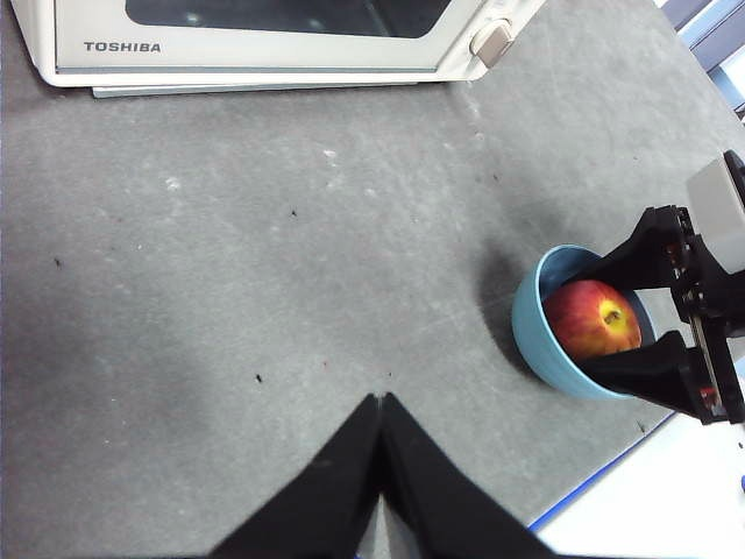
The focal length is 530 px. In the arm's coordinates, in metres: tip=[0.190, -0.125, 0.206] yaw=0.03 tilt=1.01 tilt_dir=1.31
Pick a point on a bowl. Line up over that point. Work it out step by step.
Bowl: at (531, 331)
Where the gripper would land: (226, 533)
Gap right in the image ≈ 0.180 m
Gap up in the image ≈ 0.132 m
Image right, in the arm's axes = (cos(yaw), sin(yaw)) = (cos(0.03), sin(0.03)) = (1.000, 0.030)
Image up, in the arm's axes = (-sin(yaw), cos(yaw)) = (-0.030, 1.000)
Move = gap right × image right + gap up × image up = 0.180 × (1.000, 0.030) + 0.132 × (-0.030, 1.000) = (0.176, 0.137) m
Goal = tip + move = (0.190, -0.125) + (0.176, 0.137) = (0.366, 0.012) m
Length of the move = √(0.176² + 0.137²) = 0.223 m
Lined up before the move (within 0.02 m)? 0.223 ≥ 0.02, so no
